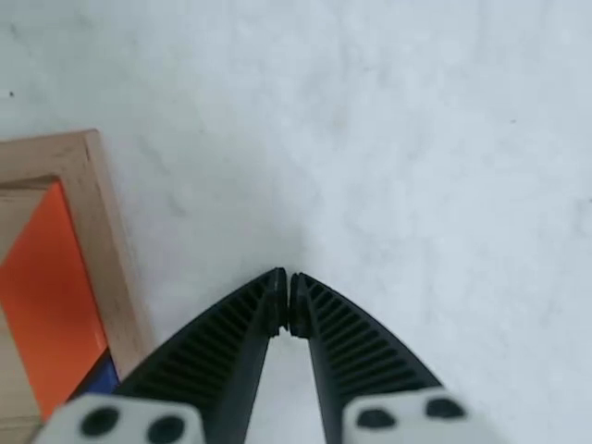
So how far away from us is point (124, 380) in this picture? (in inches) Roughly 3.3 in
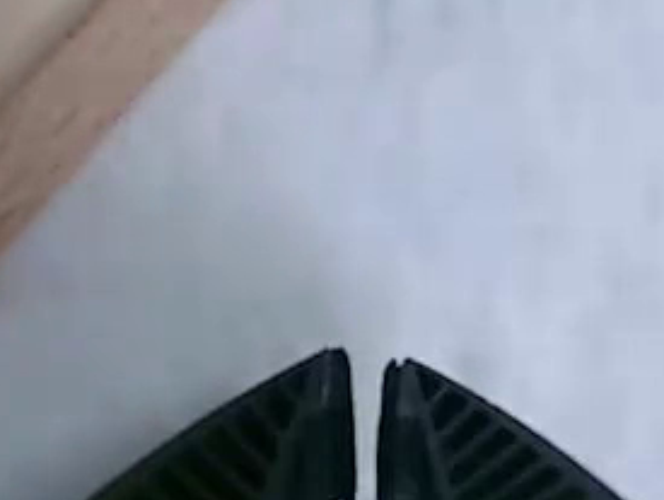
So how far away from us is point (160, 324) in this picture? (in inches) Roughly 5.3 in
